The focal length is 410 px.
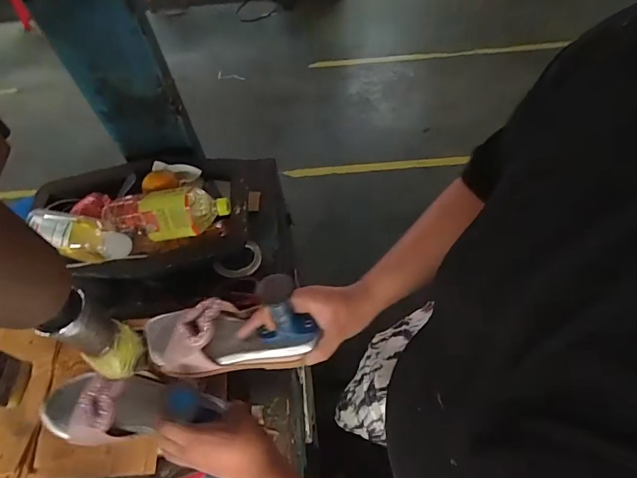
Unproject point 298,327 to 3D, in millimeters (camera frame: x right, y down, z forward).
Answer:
(-25, 109, 504)

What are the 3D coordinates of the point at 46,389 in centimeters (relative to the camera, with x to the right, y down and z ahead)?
(-38.2, 21.1, 57.5)

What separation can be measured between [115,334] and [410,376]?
0.977ft

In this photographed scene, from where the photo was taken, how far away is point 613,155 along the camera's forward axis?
0.314m

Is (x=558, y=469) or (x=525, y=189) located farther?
(x=525, y=189)

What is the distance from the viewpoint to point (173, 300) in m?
0.808

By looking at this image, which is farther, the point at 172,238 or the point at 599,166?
the point at 172,238

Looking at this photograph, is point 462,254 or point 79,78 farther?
point 79,78

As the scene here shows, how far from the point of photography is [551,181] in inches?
13.34

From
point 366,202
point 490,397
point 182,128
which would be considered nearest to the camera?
point 490,397

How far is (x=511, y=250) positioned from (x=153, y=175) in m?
0.663

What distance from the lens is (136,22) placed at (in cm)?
67.3

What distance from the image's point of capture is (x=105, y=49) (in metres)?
0.704

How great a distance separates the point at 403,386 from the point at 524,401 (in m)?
0.192

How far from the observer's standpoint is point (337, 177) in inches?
81.43

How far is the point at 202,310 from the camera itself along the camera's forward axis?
54.9 centimetres

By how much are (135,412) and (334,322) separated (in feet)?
0.949

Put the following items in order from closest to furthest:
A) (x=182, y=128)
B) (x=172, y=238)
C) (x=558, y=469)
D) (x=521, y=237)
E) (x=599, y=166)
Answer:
(x=558, y=469) < (x=599, y=166) < (x=521, y=237) < (x=172, y=238) < (x=182, y=128)

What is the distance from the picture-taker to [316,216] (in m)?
2.271

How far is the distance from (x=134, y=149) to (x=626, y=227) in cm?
88.0

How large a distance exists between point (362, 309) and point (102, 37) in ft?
2.043

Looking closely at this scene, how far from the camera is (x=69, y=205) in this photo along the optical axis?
0.797 meters

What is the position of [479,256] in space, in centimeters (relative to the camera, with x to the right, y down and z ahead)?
(14.8, 1.6, 37.6)
